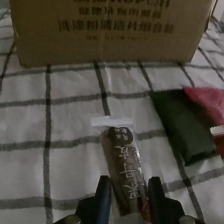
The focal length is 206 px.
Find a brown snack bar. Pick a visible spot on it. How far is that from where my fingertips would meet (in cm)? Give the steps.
Where the fingertips would meet: pixel (128, 183), depth: about 13.1 cm
Brown snack bar: pixel (124, 161), depth: about 13.0 cm
Ahead = object depth - fingertip depth = 13.0 - 13.1 = -0.1 cm
Right of the fingertips: about -0.3 cm
Down from the fingertips: about -1.5 cm
Total distance = sqrt(ahead^2 + right^2 + down^2) = sqrt((-0.1)^2 + (-0.3)^2 + (-1.5)^2) = 1.5 cm
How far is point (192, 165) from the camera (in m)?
0.176
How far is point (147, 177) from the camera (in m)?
0.163
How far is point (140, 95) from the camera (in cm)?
21.9
